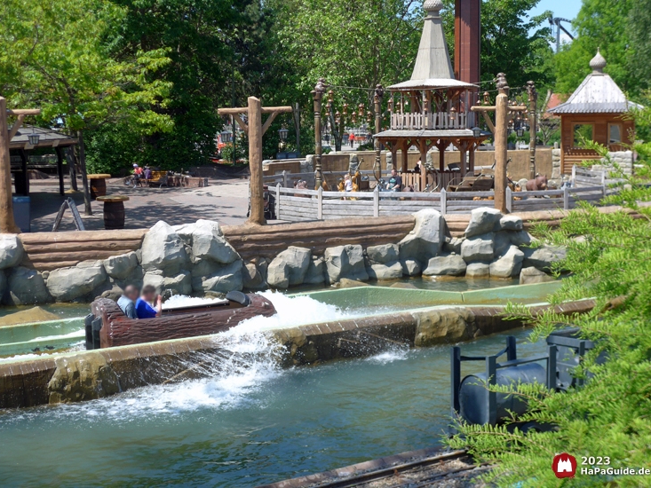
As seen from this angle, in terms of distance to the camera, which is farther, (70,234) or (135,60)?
(135,60)

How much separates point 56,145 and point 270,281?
1318 cm

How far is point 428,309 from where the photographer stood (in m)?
12.2

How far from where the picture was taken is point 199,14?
36229 mm

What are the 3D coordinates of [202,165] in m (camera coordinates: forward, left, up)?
(38.20, 6.02, 3.86)

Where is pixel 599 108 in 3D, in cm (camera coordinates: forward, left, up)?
(3084, -1086, 538)

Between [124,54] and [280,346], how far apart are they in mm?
27546

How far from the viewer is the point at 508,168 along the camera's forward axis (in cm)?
3110

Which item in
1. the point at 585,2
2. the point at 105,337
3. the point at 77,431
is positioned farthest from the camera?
the point at 585,2

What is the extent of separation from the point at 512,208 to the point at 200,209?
9.58m

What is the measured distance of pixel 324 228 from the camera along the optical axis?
17016mm

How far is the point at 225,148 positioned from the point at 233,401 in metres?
38.2

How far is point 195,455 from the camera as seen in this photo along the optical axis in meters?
8.29

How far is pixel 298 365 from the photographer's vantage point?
10868mm

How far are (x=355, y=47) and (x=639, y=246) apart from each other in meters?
35.1

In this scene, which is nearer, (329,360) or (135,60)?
(329,360)

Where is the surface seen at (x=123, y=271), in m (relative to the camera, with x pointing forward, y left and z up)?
(15.32, 3.99, -0.55)

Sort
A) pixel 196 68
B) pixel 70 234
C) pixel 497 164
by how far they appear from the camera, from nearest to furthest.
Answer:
pixel 70 234, pixel 497 164, pixel 196 68

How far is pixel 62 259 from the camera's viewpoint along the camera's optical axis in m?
15.2

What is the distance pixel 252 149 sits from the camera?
654 inches

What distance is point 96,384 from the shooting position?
9646 mm

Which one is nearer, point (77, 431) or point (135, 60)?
point (77, 431)

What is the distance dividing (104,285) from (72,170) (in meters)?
15.3
